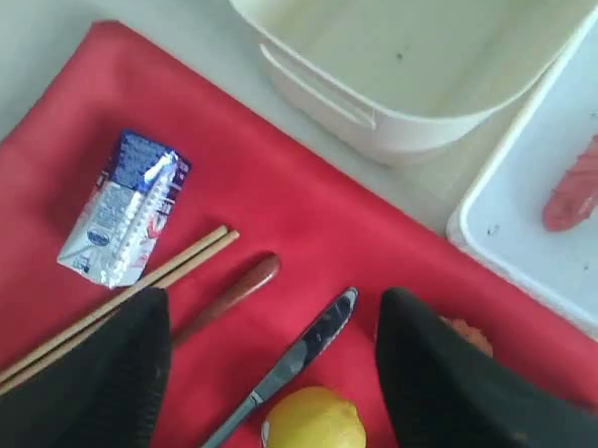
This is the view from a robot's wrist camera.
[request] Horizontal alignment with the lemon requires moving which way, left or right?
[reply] Right
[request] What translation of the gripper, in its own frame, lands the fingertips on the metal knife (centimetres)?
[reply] Right by 3.9 cm, then down by 13.8 cm, then forward by 18.7 cm
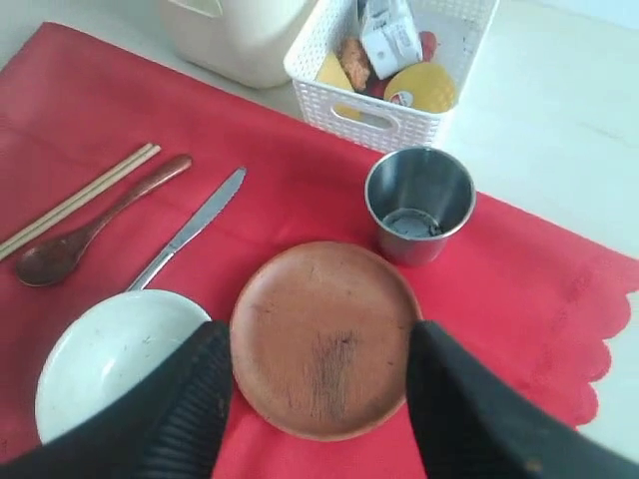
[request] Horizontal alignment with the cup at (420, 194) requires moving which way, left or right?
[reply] Right
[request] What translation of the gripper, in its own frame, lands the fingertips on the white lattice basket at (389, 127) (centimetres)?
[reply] Right by 6.4 cm, then up by 0.0 cm, then forward by 32.1 cm
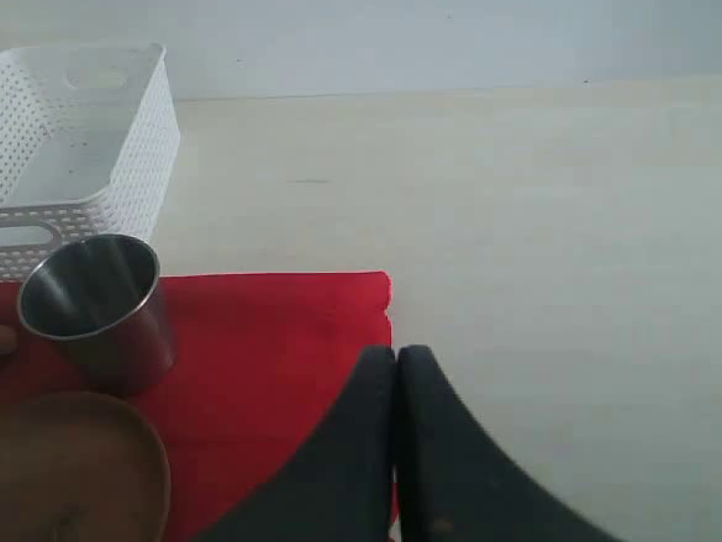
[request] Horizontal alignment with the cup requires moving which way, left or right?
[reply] Left
